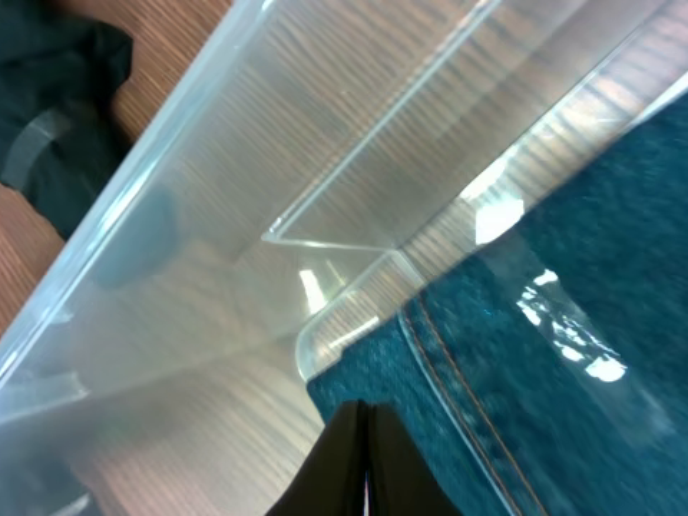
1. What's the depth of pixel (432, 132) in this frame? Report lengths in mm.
Approximately 191 mm.
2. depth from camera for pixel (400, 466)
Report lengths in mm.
64 mm, roughly.
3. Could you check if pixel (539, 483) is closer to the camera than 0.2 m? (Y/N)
Y.
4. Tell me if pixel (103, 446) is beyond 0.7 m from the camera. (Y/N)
N.
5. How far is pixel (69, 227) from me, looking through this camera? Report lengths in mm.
Approximately 261 mm.
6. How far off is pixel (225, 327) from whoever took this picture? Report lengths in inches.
Its depth is about 9.9 in.
